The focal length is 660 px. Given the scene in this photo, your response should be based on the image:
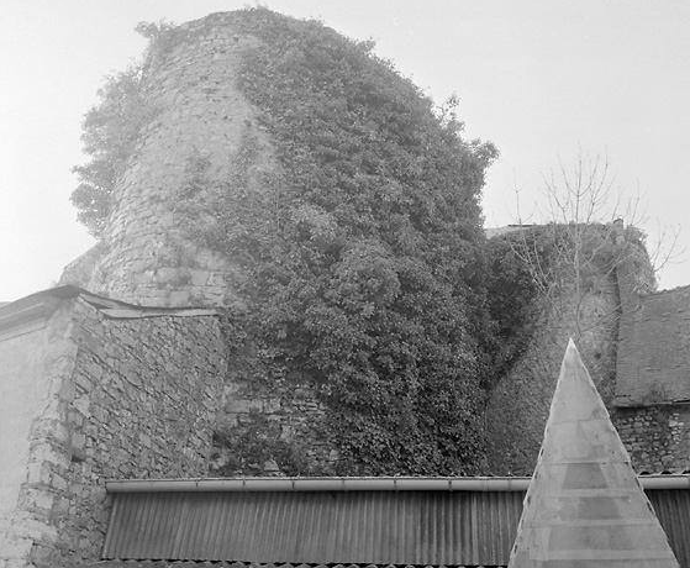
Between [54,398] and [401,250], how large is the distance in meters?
7.12

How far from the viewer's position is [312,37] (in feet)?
46.9

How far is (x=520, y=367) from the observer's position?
15.3m

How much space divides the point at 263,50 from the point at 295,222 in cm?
474

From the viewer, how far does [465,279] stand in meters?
14.2

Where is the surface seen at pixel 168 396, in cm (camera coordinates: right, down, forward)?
(-241, 154, 911)

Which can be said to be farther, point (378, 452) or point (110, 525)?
point (378, 452)

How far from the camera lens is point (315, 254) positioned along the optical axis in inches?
450

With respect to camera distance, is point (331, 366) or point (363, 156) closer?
point (331, 366)

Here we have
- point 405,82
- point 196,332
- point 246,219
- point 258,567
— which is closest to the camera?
point 258,567

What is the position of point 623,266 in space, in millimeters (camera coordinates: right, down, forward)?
(6986, -450, 16534)

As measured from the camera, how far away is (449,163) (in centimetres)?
1468

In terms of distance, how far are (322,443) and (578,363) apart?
6.94 m

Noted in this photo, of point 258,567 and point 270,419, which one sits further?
point 270,419

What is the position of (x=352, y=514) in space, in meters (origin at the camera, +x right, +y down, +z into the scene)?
(0.08, 2.38, 6.86)

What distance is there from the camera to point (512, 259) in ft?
52.0

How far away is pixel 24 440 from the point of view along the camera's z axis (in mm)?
6757

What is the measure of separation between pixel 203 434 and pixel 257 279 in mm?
2828

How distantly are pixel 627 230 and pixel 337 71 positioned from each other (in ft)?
26.4

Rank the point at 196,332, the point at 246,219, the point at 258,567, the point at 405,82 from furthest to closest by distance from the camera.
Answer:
the point at 405,82, the point at 246,219, the point at 196,332, the point at 258,567

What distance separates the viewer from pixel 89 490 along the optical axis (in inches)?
283

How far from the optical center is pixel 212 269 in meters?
11.7

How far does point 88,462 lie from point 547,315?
11.5 metres
